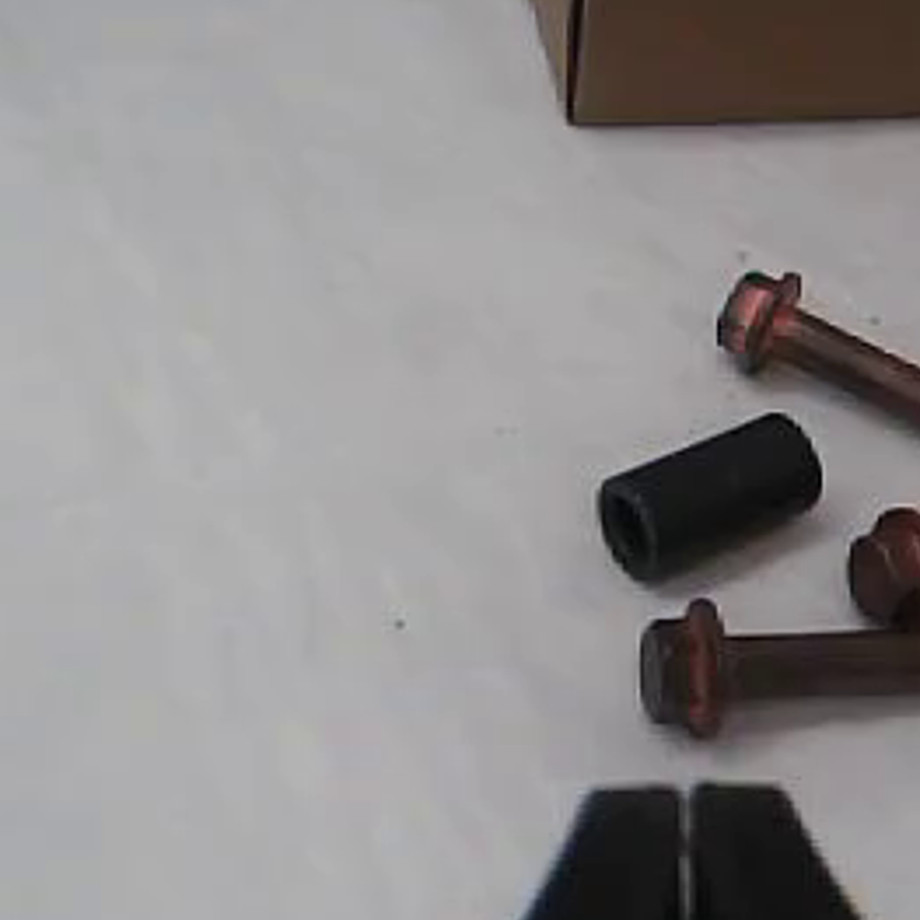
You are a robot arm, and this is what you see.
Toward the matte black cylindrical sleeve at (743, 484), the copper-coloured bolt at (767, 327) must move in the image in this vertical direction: down.
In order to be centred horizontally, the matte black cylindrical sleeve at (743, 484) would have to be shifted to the left.
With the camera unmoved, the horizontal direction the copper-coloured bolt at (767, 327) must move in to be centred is left.
